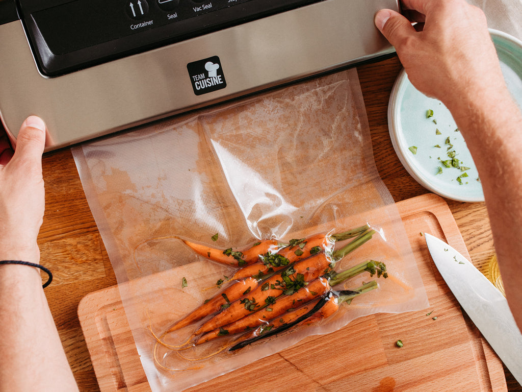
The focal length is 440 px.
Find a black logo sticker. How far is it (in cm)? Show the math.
Position in the image: (207, 75)
Opposite edges: (187, 66), (226, 85)
Size in the image = √((226 - 187)² + (85 - 66)²) = 43 px
True size ≈ 3.4 cm
Depth = focal length × true size / size in the image = 440 × 3.4 / 43 = 34.8 cm
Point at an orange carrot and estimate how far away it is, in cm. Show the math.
Position in the image: (304, 314)
Opposite edges: (229, 348), (376, 283)
Size in the image = √((376 - 229)² + (348 - 283)²) = 161 px
True size ≈ 14.6 cm
Depth = focal length × true size / size in the image = 440 × 14.6 / 161 = 39.9 cm
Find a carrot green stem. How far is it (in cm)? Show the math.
Position in the image: (356, 271)
Opposite edges: (329, 282), (382, 263)
Size in the image = √((382 - 329)² + (282 - 263)²) = 56 px
True size ≈ 5.0 cm
Depth = focal length × true size / size in the image = 440 × 5.0 / 56 = 39.3 cm
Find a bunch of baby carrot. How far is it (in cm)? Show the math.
Position in the image: (277, 288)
Opposite edges: (156, 338), (374, 231)
Size in the image = √((374 - 156)² + (338 - 231)²) = 243 px
True size ≈ 22.0 cm
Depth = focal length × true size / size in the image = 440 × 22.0 / 243 = 39.8 cm
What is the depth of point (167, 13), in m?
0.333
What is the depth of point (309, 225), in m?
0.409
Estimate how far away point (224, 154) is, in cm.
39.4
